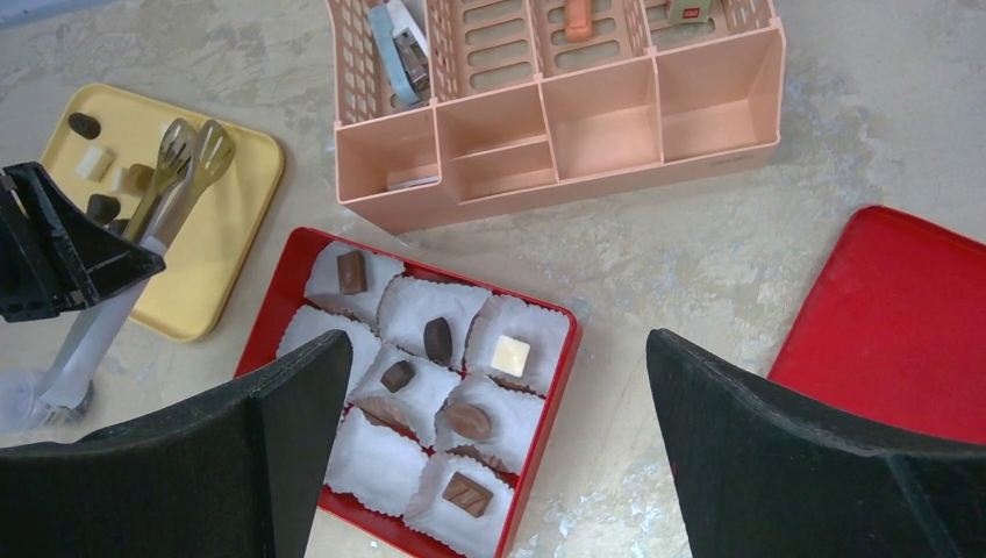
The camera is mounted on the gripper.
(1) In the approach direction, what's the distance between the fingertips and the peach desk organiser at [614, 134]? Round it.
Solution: About 27 cm along the axis.
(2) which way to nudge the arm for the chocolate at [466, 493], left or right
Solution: That's left.
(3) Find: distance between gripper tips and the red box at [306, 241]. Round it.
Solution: My estimate: 33 cm.
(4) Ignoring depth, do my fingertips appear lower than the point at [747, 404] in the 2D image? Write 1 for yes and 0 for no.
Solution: 0.
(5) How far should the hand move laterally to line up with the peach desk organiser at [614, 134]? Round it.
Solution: 9 cm to the right.
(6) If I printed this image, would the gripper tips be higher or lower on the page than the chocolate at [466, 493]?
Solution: In the image, the gripper tips appear higher than the chocolate at [466, 493].
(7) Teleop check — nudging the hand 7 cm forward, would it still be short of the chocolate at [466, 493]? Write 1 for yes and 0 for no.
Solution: 0
